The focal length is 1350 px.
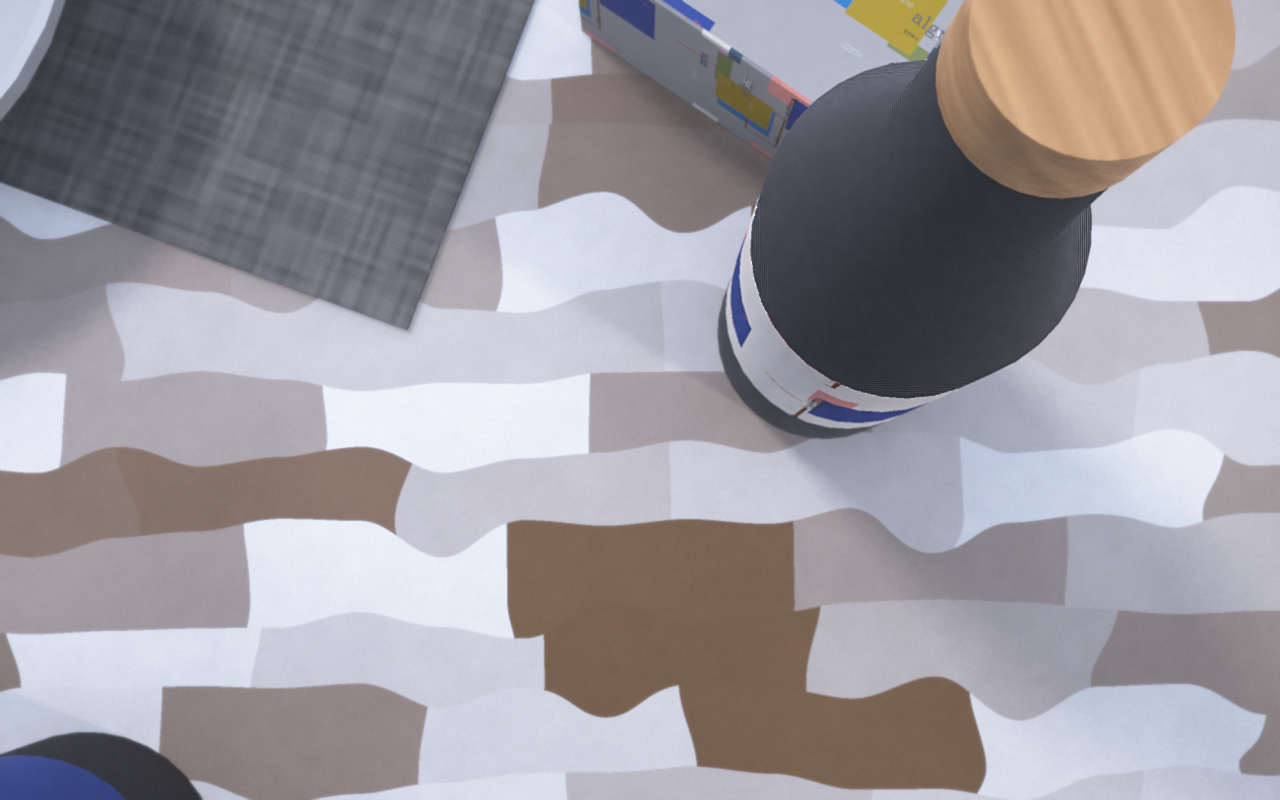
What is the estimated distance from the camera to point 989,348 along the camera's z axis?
0.231 m

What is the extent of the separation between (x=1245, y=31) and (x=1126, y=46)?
27.6 centimetres

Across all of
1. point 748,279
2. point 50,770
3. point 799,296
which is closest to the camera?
point 799,296

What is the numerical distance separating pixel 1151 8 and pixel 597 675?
0.260 meters

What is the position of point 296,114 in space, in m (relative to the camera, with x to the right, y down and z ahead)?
(-0.098, -0.082, 0.385)

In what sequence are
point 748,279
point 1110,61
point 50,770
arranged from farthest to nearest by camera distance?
point 50,770 > point 748,279 > point 1110,61

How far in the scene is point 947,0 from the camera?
330 mm

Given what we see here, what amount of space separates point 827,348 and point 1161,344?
18.1 centimetres

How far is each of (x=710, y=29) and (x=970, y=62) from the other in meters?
0.186

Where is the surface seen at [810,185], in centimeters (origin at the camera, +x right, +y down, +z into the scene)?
(2.9, -3.6, 22.6)

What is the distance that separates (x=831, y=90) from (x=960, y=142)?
82 millimetres

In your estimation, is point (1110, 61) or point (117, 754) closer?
point (1110, 61)

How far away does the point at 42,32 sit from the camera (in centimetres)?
33.7

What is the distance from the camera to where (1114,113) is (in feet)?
0.493

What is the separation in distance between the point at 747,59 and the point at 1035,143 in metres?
0.187

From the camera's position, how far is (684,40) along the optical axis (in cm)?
34.3

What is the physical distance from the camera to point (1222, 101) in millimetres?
388

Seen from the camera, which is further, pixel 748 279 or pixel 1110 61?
pixel 748 279

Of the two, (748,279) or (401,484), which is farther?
(401,484)

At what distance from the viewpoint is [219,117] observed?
1.264ft

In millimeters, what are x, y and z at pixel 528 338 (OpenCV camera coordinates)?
(-32, -17, 381)

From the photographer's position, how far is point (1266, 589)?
0.374m

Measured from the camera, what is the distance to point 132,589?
0.374 meters
